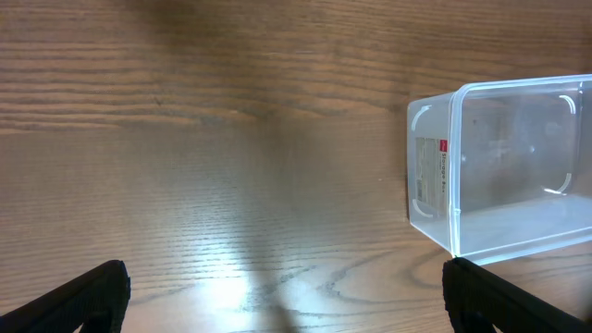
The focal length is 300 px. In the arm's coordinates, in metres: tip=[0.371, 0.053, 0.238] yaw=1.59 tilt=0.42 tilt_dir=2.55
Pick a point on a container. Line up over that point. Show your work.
Container: pixel (500, 133)
Where the gripper would land: (242, 172)
Error right in the image ≈ 0.354 m
Error up in the image ≈ 0.046 m
Image right, in the arm's axes = (cos(yaw), sin(yaw)) = (cos(1.59), sin(1.59)) = (-0.019, 1.000)
Image up, in the arm's axes = (-sin(yaw), cos(yaw)) = (-1.000, -0.019)
Move = error right × image right + error up × image up = 0.354 × (-0.019, 1.000) + 0.046 × (-1.000, -0.019) = (-0.053, 0.353) m
New position = tip + move = (0.371, 0.053) + (-0.053, 0.353) = (0.318, 0.406) m
Length of the move = √((-0.053)² + 0.353²) = 0.357 m
Already lined up (within 0.02 m)? 0.357 ≥ 0.02, so no
